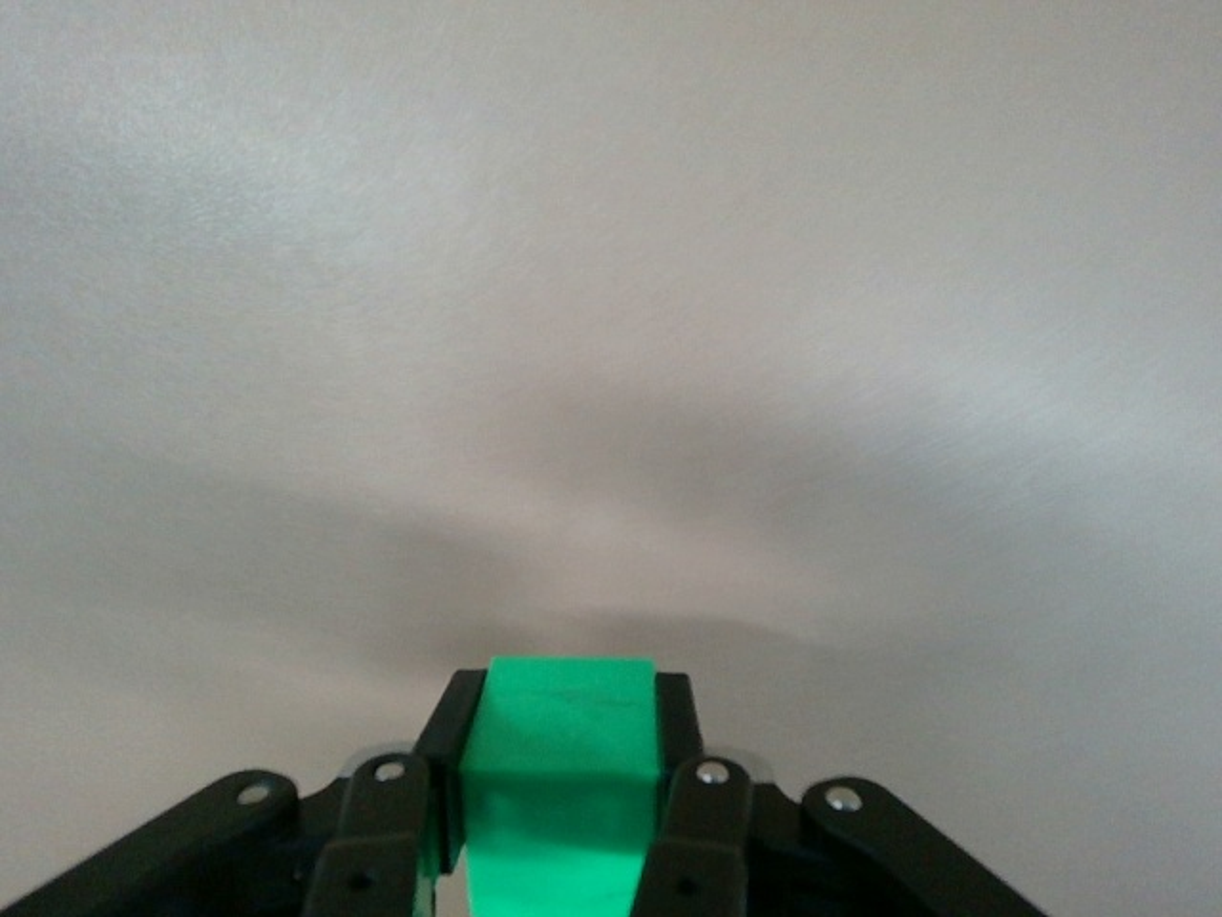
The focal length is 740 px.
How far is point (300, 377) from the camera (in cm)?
19.2
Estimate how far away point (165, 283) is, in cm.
18.7
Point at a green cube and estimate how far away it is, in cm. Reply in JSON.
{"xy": [564, 767], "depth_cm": 12.1}
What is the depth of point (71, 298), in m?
0.188
